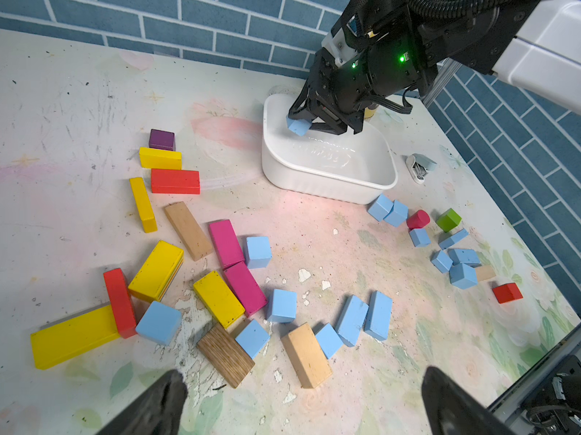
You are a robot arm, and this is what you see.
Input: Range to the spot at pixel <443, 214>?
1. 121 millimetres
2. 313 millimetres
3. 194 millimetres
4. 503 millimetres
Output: 4
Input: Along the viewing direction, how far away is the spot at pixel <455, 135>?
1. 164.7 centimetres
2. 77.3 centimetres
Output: 2
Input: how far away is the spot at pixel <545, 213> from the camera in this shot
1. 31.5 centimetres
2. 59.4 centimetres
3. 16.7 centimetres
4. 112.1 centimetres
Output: 2
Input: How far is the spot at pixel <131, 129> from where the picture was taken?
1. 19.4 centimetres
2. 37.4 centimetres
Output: 2
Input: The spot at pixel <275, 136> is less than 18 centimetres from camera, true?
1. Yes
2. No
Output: 2
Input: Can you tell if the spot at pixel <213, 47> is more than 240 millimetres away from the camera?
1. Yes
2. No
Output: 1
